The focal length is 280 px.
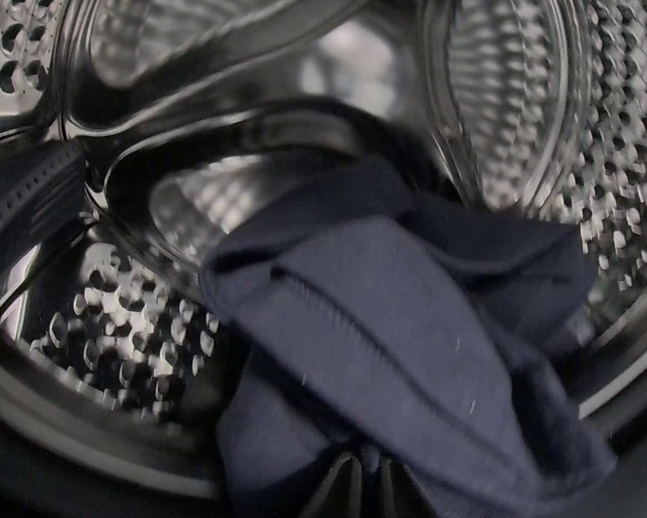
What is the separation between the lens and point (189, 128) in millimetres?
203

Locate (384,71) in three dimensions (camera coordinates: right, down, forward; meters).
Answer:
(0.040, -0.141, 0.188)

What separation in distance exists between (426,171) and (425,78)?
0.256 ft

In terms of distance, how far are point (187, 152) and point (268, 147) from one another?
0.066m

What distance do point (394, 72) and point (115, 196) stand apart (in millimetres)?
246

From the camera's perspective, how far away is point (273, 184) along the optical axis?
0.237 m

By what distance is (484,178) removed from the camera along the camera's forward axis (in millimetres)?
259

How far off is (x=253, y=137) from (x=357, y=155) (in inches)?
3.15

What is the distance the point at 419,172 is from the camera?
23.1 centimetres

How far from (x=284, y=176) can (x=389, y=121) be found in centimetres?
9.5

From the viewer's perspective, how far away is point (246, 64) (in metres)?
0.182

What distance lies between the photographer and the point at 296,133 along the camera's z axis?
208 millimetres

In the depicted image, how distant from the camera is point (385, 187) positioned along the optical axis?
13.9 centimetres

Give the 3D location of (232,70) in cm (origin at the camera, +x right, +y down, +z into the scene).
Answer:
(-6.7, -13.6, 18.3)

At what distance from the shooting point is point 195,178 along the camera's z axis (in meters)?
0.229

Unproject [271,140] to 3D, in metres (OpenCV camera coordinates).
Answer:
(-0.040, -0.091, 0.211)

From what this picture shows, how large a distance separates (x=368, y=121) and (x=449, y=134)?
7.4 cm

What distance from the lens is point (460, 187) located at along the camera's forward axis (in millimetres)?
243
